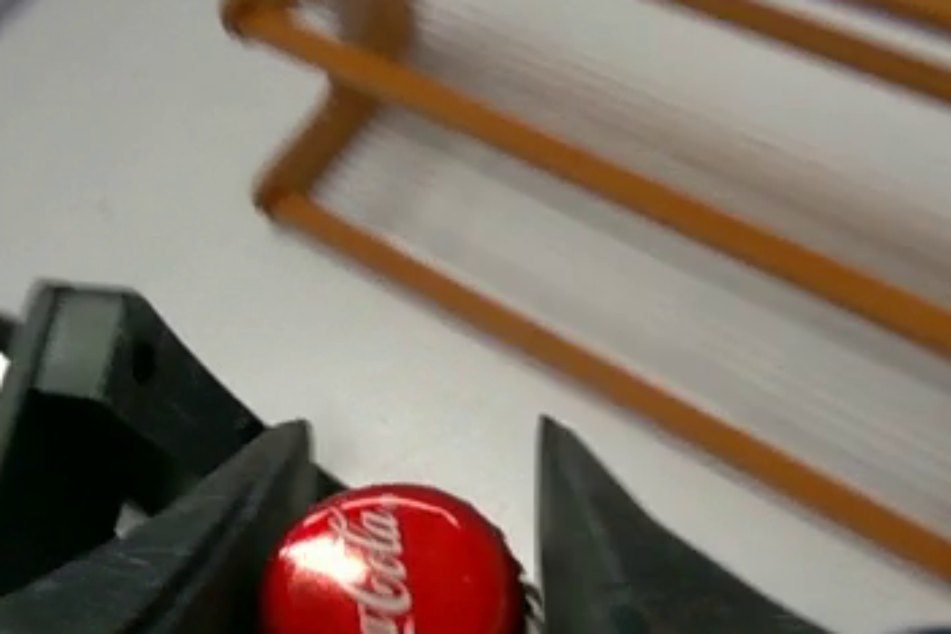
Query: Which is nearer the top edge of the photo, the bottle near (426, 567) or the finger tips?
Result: the finger tips
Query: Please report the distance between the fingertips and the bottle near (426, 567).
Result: 4.4cm
